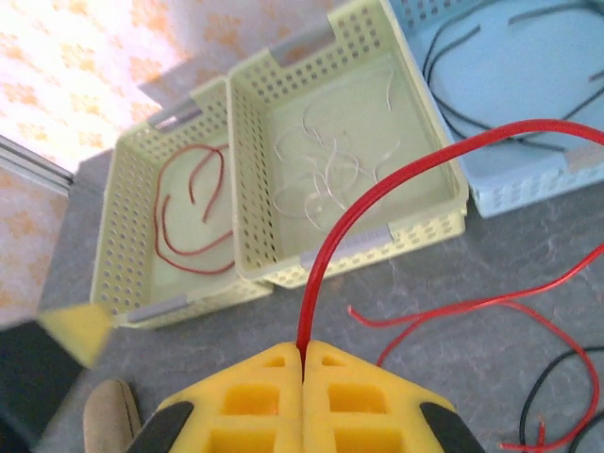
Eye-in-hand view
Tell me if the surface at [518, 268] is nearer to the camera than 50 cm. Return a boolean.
True

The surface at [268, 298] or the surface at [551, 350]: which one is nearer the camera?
The surface at [551, 350]

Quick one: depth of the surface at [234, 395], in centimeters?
6.9 cm

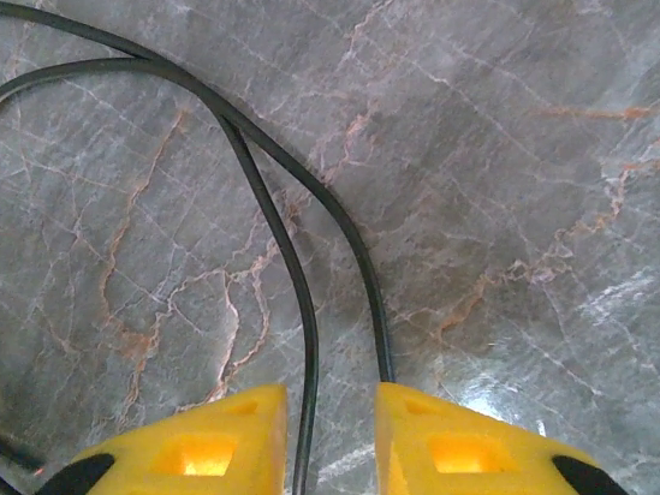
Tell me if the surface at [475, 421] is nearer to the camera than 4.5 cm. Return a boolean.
False

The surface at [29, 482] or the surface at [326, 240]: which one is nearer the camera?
The surface at [326, 240]

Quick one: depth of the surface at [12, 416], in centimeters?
14.9 cm

